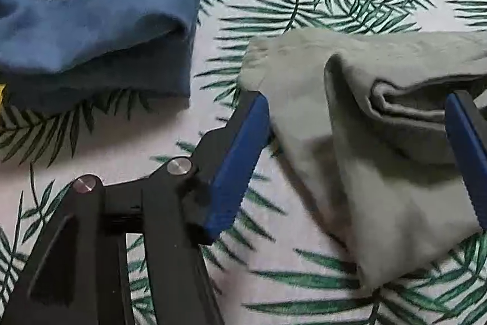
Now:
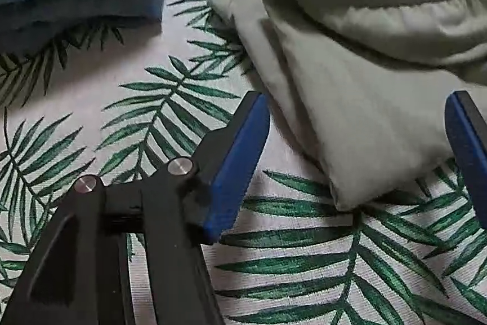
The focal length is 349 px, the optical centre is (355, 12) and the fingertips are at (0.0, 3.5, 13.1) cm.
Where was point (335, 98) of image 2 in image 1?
[359, 177]
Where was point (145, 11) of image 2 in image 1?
[173, 88]
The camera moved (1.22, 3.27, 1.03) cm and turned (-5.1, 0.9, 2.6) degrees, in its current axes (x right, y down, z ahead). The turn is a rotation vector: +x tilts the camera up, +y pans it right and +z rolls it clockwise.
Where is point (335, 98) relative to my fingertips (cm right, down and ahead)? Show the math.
Same point in image 1: (359, 177)
Lens distortion: too large to triangulate
Depth ~ 13.7 cm
Right of the camera = (x - centre x) * depth / focal length = (335 - 355) * 13.7 / 349 = -0.8 cm
Down from the camera = (y - centre y) * depth / focal length = (98 - 12) * 13.7 / 349 = 3.4 cm
Offset = (right, down, depth) - fingertips = (-0.8, 3.4, 13.7) - (0.0, 3.5, 13.1) = (-0.8, -0.1, 0.6) cm
Between the fingers? maybe
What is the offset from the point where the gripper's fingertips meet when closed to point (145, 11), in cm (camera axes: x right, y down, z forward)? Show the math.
Same point in image 1: (173, 88)
Lens distortion: too large to triangulate
Depth ~ 17.4 cm
Right of the camera ~ -12.1 cm
Down from the camera ~ -0.1 cm
Offset = (right, down, depth) - fingertips = (-12.1, -0.1, 17.4) - (0.0, 3.5, 13.1) = (-12.1, -3.6, 4.3) cm
Between the fingers? no
